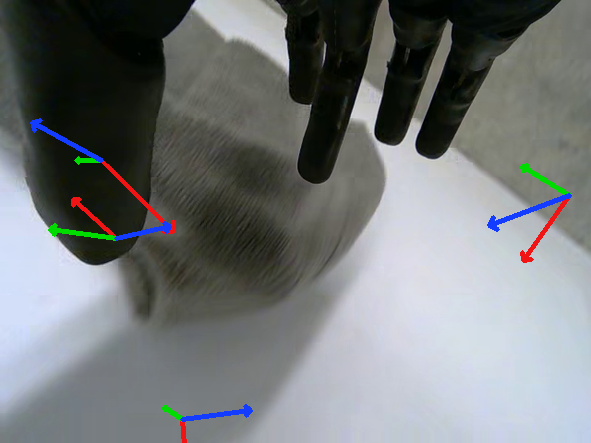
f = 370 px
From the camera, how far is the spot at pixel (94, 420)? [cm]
21.6 cm
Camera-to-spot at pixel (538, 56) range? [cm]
55.9 cm
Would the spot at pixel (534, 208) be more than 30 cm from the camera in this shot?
yes
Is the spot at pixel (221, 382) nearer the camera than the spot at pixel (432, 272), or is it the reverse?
the spot at pixel (221, 382)
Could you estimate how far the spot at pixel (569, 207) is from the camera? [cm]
60.6 cm
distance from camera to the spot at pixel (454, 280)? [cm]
43.0 cm
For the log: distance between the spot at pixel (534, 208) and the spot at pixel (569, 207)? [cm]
5.0 cm
